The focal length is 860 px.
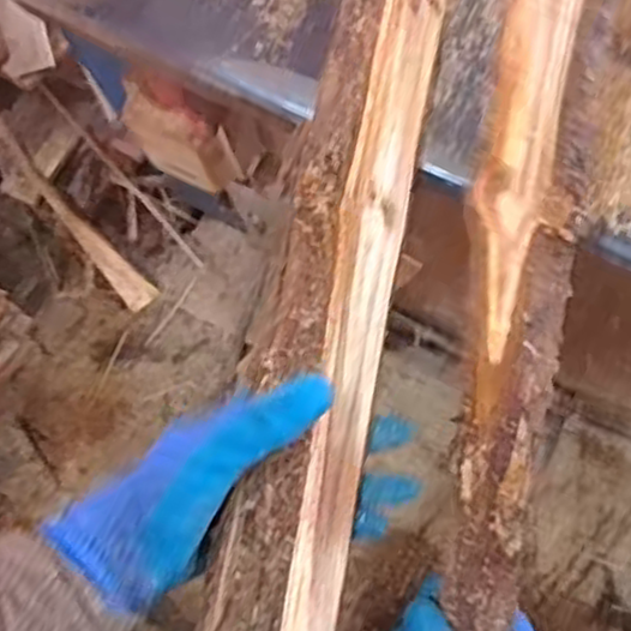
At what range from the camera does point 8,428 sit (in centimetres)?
145.2

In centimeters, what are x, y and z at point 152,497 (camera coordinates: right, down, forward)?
(-7.9, 9.0, 43.8)

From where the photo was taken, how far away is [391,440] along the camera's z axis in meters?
0.503

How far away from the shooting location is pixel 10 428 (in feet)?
4.766

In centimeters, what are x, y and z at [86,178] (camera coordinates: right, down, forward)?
(-34.1, -20.8, 135.4)

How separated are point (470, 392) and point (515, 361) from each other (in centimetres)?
3.2

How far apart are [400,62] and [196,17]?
149 millimetres

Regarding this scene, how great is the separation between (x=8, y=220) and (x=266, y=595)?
1.149m

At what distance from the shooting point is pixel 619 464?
1.236 meters

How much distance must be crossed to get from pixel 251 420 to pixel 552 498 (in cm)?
93.8

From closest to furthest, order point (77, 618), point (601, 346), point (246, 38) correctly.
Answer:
point (77, 618) < point (246, 38) < point (601, 346)

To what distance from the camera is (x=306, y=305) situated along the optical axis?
17.91 inches

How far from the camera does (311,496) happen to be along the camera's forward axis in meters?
0.449

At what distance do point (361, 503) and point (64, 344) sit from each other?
1053 mm

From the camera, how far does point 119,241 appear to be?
1371mm

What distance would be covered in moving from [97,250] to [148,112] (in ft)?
2.122

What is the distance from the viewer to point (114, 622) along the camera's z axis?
43.7 cm

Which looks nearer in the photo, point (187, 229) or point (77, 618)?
point (77, 618)

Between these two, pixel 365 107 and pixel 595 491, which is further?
pixel 595 491

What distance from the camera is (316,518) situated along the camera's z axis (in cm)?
45.4

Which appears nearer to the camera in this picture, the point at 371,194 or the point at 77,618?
the point at 77,618

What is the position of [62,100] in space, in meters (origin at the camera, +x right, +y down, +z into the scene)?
(-0.370, -0.320, 1.334)

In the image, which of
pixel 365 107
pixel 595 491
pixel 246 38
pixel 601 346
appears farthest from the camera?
pixel 595 491
